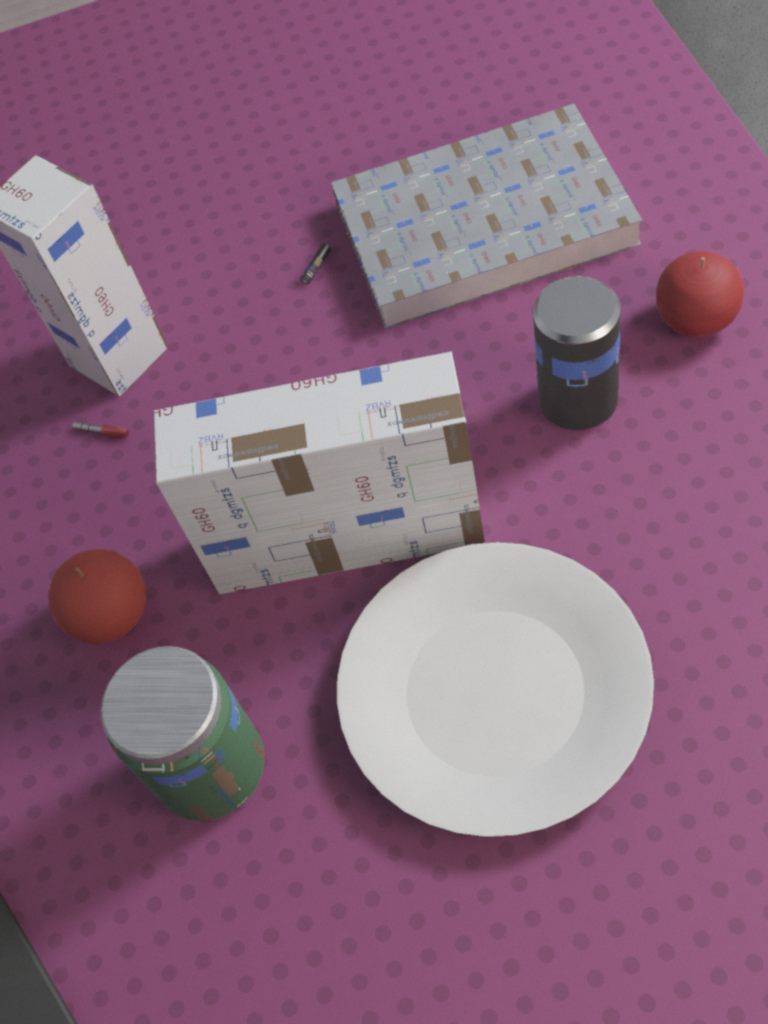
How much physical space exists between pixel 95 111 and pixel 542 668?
811mm

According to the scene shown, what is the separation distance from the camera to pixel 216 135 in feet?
4.192

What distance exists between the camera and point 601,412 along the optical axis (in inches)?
39.41

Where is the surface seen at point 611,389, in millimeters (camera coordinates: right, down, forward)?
(183, -98, 986)

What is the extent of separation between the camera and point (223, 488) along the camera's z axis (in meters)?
0.865

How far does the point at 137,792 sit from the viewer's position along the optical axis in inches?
35.92

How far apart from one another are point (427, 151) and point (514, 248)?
0.509 ft

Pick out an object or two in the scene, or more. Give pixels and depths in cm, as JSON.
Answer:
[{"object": "battery", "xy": [315, 264], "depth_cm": 114.9}, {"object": "plate", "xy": [495, 689], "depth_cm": 90.8}]

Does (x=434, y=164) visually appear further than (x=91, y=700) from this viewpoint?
Yes

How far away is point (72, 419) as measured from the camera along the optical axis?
1.108 meters

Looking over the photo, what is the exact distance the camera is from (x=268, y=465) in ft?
2.783

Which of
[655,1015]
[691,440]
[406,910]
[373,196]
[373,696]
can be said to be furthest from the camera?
[373,196]

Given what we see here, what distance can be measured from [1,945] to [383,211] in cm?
70.0

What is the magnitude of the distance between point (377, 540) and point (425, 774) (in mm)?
185

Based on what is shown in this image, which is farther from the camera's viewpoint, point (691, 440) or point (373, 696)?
point (691, 440)

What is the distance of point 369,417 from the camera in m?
0.850

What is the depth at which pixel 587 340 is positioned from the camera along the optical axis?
91.8 centimetres

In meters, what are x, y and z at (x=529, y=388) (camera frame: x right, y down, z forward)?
(0.124, -0.106, 1.050)
